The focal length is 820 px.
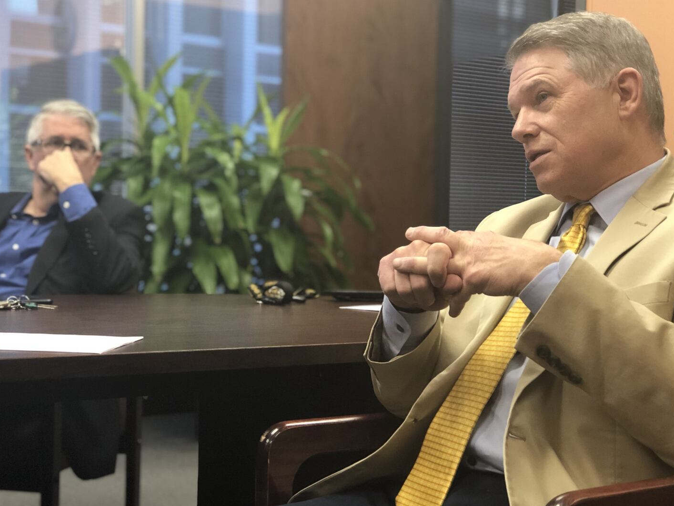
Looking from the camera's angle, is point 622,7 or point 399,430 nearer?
point 399,430

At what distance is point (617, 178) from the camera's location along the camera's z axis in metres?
1.33

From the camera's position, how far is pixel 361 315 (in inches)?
76.9

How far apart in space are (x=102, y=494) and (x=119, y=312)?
1717mm

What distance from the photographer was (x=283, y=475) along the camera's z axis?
1.32 metres

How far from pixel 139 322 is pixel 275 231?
2453mm

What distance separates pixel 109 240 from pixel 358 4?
300 cm

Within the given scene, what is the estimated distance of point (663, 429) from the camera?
1.04 metres

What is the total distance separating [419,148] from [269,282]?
3.35 m

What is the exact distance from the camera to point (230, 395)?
4.90 ft

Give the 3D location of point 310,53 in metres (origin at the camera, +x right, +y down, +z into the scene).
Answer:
(-0.16, -1.25, 5.13)

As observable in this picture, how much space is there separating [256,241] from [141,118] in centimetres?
89

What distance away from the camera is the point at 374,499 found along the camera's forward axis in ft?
4.41

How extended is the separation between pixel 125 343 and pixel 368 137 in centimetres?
412

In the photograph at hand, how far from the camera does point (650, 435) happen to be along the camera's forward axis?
1049mm

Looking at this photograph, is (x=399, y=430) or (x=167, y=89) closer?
(x=399, y=430)

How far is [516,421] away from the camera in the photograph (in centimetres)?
116

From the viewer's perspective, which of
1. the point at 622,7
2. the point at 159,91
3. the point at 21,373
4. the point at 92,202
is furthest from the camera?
the point at 159,91

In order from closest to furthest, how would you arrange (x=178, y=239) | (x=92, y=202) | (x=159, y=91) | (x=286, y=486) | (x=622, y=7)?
1. (x=286, y=486)
2. (x=622, y=7)
3. (x=92, y=202)
4. (x=178, y=239)
5. (x=159, y=91)

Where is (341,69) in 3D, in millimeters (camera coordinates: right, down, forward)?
(30, -1164, 5210)

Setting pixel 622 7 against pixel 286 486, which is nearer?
pixel 286 486

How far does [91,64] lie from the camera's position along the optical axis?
4.73 metres

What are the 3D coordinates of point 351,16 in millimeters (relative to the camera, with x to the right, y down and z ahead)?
(91, -1497, 5215)
